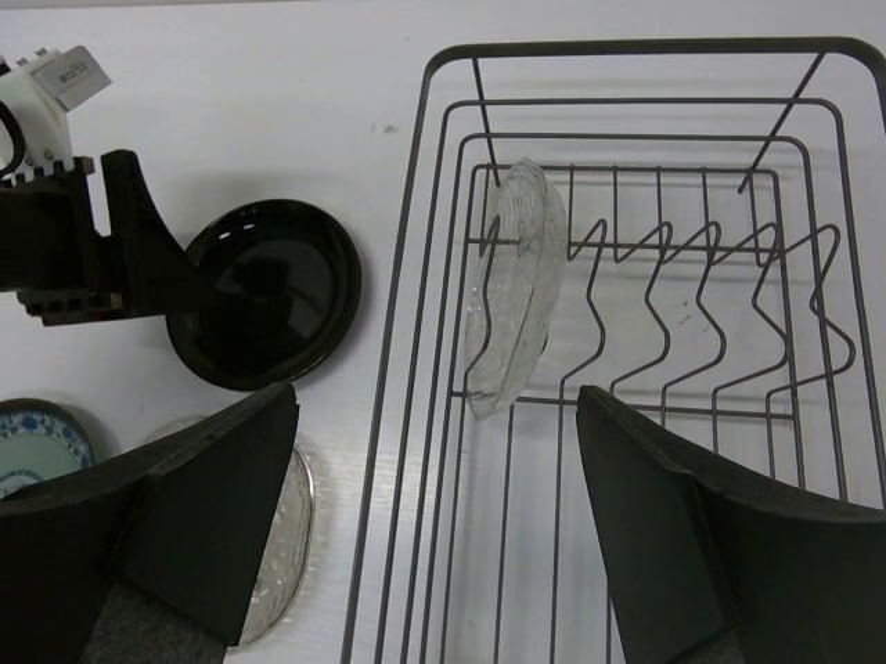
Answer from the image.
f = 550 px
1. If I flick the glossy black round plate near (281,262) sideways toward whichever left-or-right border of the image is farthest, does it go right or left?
right
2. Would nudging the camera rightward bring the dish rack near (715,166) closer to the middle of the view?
yes
